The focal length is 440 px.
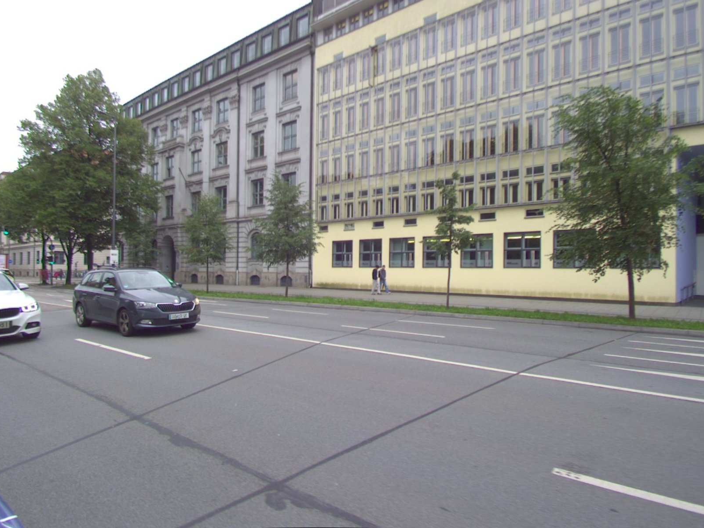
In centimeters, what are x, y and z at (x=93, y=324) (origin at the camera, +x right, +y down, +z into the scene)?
(-617, 139, 1006)

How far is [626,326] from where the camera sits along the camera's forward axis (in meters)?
12.8

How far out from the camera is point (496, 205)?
82.9 feet

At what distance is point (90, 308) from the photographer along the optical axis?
10.3 metres

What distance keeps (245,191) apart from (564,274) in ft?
88.2

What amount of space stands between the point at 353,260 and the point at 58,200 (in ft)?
79.4

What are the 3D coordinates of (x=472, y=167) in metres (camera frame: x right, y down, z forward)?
(6.96, -5.46, 26.12)

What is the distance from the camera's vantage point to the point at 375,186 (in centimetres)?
2996

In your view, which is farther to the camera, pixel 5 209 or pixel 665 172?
pixel 5 209

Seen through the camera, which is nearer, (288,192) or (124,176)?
(288,192)

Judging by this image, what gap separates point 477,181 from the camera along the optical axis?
25891 mm

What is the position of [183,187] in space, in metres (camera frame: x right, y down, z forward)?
(-17.72, -7.87, 44.96)

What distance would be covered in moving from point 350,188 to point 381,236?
436cm

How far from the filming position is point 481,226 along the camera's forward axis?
2575 centimetres

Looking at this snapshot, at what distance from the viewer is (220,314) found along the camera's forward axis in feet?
40.8

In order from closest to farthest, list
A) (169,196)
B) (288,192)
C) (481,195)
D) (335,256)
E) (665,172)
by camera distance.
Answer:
(665,172)
(288,192)
(481,195)
(335,256)
(169,196)

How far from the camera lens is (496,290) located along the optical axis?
991 inches

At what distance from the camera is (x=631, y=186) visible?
12.8 m

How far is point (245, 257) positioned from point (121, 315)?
97.6 ft

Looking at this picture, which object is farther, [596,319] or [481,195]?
[481,195]

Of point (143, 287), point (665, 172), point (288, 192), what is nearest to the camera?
point (143, 287)

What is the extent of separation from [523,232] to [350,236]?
11347mm

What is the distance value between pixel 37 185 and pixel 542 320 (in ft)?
125
